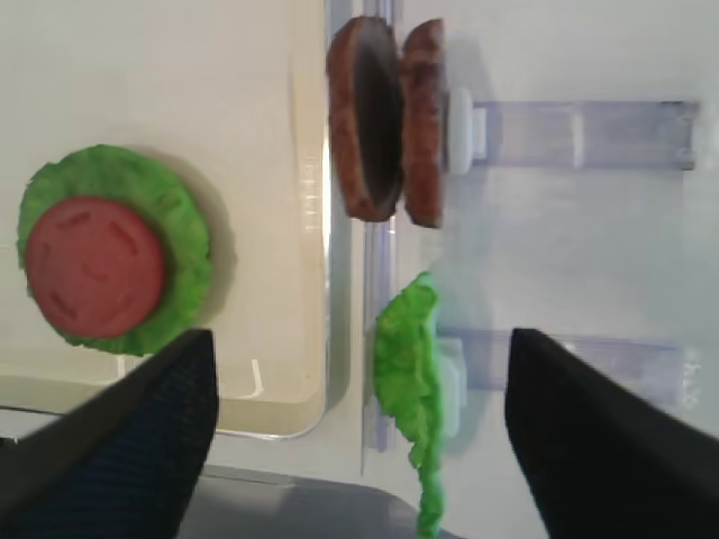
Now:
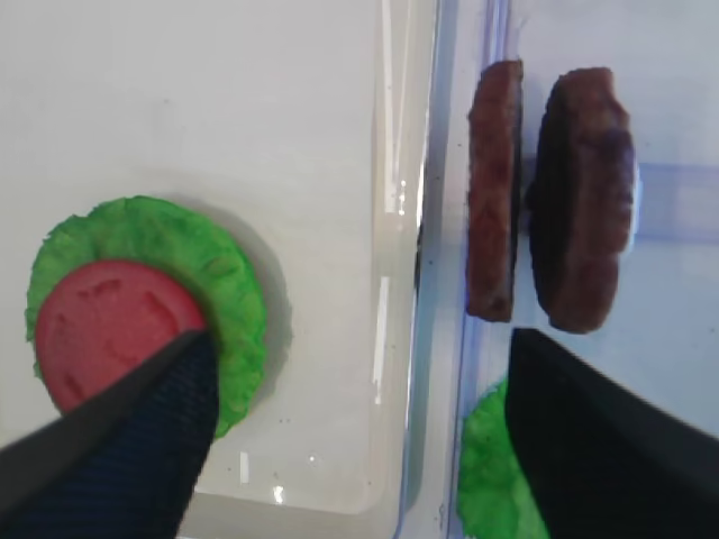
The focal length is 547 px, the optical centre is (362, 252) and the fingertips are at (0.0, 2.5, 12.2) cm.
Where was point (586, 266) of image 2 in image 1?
[414, 166]
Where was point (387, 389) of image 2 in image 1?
[318, 299]
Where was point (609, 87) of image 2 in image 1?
[431, 32]
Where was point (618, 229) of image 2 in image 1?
[430, 136]
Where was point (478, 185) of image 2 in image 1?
[332, 110]
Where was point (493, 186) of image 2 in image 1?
[340, 109]
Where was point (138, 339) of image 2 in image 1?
[107, 260]
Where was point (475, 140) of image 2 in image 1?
[329, 75]
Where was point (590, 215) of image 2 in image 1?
[410, 126]
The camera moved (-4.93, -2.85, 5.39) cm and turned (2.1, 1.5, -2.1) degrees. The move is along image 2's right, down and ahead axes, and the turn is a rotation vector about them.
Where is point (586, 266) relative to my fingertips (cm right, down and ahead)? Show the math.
Match in image 1: (414, 166)
Lens distortion: small
Without the rotation = (414, 166) rotated by (-2.1, -1.5, 2.1) degrees = (402, 188)
Disparity in x = 402 - 586 = -184 px
Pixels from centre = 402 - 362 = 40 px
Depth = (focal length * move right - pixels from centre * move ahead) / disparity = (547 * (-4.93) - 40 * 5.39) / (-184) = (-2696.71 - 215.6) / (-184) = -2912.31 / (-184) = 15.8 cm
Right of the camera = (x - centre x) * depth / focal length = (586 - 362) * 15.8 / 547 = 6.5 cm
Down from the camera = (y - centre y) * depth / focal length = (266 - 252) * 15.8 / 547 = 0.4 cm
From the fingertips = (right, down, depth) - fingertips = (6.5, 0.4, 15.8) - (0.0, 2.5, 12.2) = (6.5, -2.1, 3.6) cm
If I closed now, would that point be between the fingertips? no
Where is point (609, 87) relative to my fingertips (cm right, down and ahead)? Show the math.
Match in image 1: (431, 32)
Lens distortion: small
Without the rotation = (431, 32) rotated by (-2.1, -1.5, 2.1) degrees = (423, 58)
Disparity in x = 423 - 609 = -186 px
Pixels from centre = 423 - 362 = 61 px
Depth = (focal length * move right - pixels from centre * move ahead) / disparity = (547 * (-4.93) - 61 * 5.39) / (-186) = (-2696.71 - 328.79) / (-186) = -3025.5 / (-186) = 16.3 cm
Right of the camera = (x - centre x) * depth / focal length = (609 - 362) * 16.3 / 547 = 7.4 cm
Down from the camera = (y - centre y) * depth / focal length = (87 - 252) * 16.3 / 547 = -4.9 cm
From the fingertips = (right, down, depth) - fingertips = (7.4, -4.9, 16.3) - (0.0, 2.5, 12.2) = (7.4, -7.4, 4.1) cm
If I closed now, would that point be between the fingertips? no
